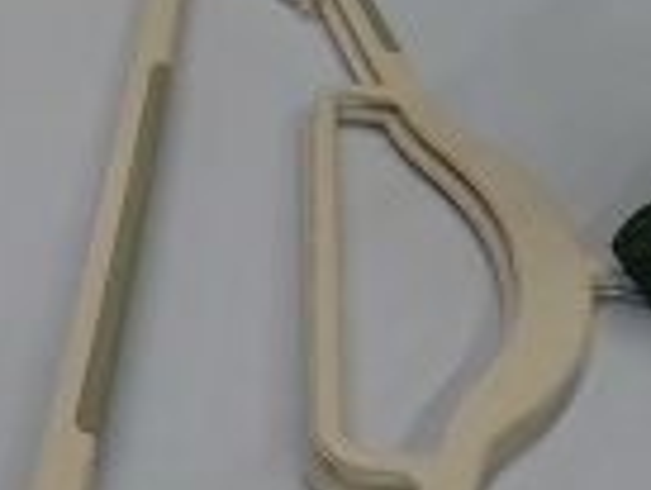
<question>Now find how far the point at column 458, row 363 is from the point at column 515, row 225. Report lengths in meters. No need to be exact.</question>
<answer>0.05 metres</answer>
<question>depth from camera for the point at column 515, row 225
Report lengths in meters. No need to be exact.</question>
<answer>0.30 metres</answer>
<question>Distance, the point at column 558, row 206 to the point at column 387, row 302 (meters)? No need to be exact.</question>
<answer>0.07 metres</answer>
<question>Quick check: how far is the point at column 468, row 401 from the point at column 529, row 64 (meters)? No need to be exact.</question>
<answer>0.17 metres</answer>
<question>The point at column 529, row 64 and the point at column 468, row 401: which one is nearer to the camera?</question>
<answer>the point at column 468, row 401</answer>
